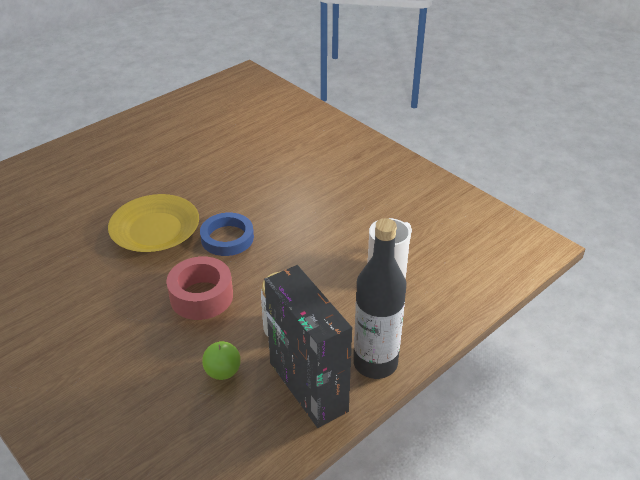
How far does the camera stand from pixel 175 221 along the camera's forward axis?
150.8 cm

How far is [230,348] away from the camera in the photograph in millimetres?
1188

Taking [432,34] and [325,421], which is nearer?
[325,421]

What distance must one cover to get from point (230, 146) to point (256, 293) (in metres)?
0.49

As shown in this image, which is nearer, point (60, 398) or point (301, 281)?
point (301, 281)

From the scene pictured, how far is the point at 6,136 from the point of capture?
287.8 cm

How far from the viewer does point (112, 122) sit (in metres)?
1.80

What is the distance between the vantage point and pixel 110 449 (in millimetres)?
1109

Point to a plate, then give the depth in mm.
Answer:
[153,223], 1503 mm

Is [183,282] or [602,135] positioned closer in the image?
[183,282]

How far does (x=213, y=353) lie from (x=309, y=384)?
0.591ft

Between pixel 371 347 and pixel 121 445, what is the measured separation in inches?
16.24

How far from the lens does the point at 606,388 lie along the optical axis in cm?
195.8

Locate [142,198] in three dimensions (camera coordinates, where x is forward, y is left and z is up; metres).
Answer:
(1.537, 0.373, 0.087)

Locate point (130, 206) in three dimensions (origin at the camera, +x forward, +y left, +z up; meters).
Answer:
(1.522, 0.395, 0.070)

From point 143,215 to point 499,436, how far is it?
103.9 cm

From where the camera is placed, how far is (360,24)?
11.901 feet

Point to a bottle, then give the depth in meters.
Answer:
(379, 307), 1.096 meters

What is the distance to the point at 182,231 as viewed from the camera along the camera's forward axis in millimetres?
1479
